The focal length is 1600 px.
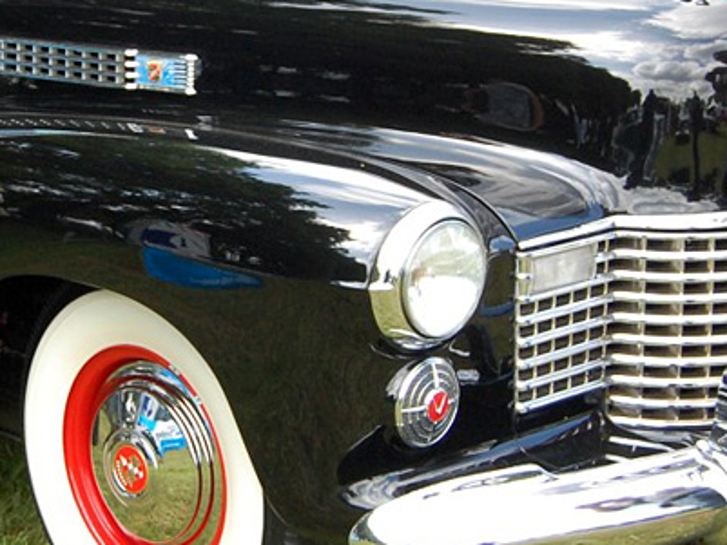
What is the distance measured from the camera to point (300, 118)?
3231 millimetres

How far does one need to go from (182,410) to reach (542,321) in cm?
69

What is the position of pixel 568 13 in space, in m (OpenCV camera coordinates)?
(0.39, -0.50, 3.15)

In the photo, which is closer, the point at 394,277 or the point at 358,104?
the point at 394,277

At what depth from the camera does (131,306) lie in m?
3.06

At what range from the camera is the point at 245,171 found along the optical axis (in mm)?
2911

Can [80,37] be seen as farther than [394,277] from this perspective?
Yes

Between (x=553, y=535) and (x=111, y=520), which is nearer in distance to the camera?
(x=553, y=535)

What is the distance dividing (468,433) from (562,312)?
28 centimetres

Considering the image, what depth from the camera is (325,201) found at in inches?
110

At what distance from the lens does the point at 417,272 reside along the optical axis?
8.97 ft

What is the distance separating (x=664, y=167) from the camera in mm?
3100

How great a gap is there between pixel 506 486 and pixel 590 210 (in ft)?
1.82

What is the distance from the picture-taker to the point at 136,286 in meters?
2.92

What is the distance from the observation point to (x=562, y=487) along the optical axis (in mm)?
2822

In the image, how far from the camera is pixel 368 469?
9.24ft

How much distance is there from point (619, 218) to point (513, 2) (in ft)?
1.58

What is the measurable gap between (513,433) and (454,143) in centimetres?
57

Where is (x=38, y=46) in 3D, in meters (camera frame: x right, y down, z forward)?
(-0.70, -0.49, 3.42)

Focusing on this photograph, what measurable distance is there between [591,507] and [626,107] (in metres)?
0.77

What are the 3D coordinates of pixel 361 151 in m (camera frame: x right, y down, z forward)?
(0.00, -0.23, 3.11)
